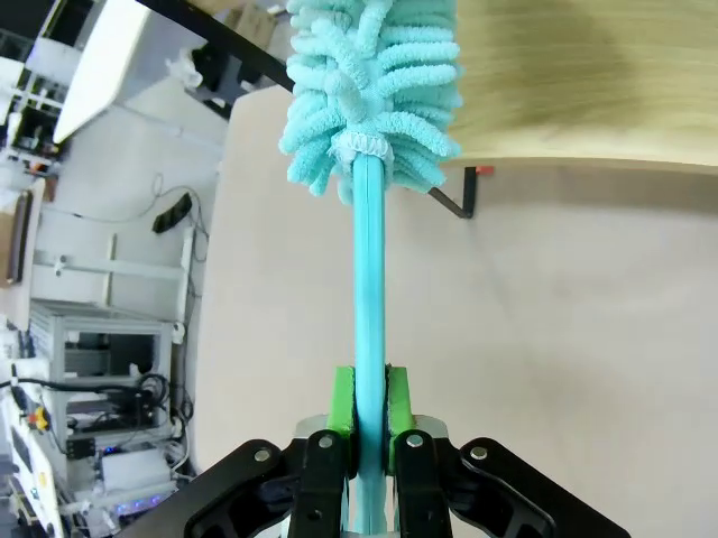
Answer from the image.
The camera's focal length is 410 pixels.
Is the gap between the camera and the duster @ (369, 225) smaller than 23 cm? Yes.
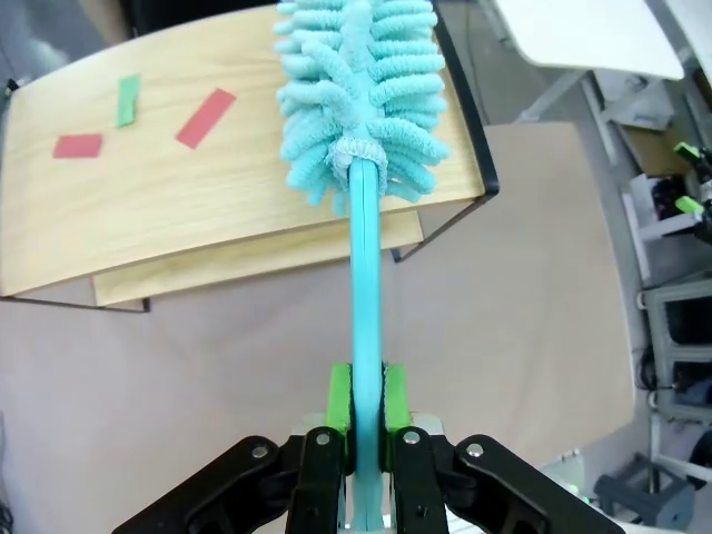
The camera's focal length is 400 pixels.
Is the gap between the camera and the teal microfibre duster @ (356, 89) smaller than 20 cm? Yes.
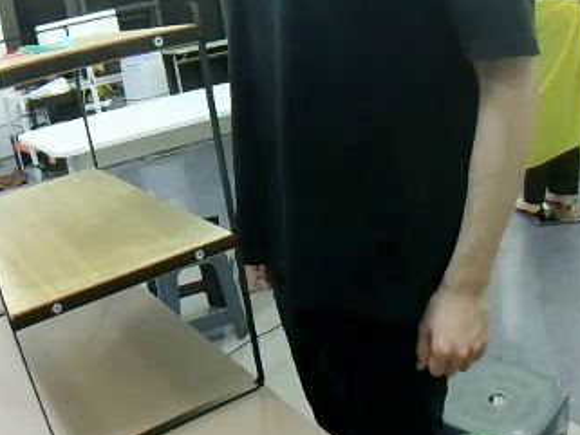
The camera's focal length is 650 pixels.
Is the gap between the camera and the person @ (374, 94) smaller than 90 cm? Yes.
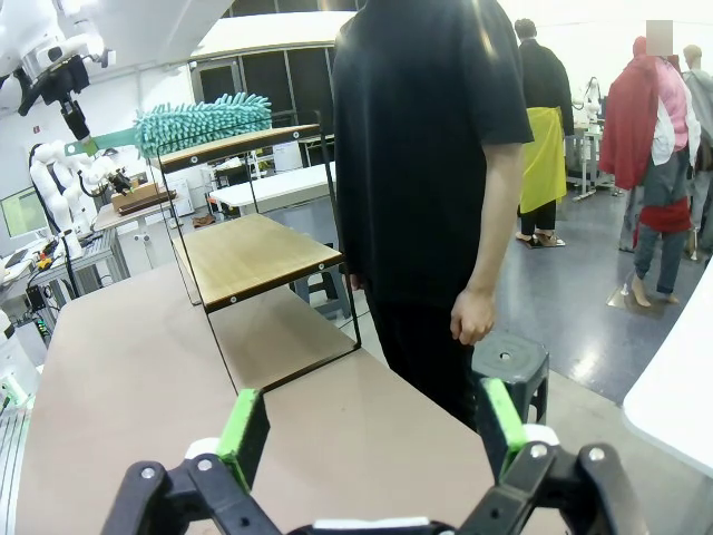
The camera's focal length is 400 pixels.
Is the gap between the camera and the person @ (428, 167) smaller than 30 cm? No.
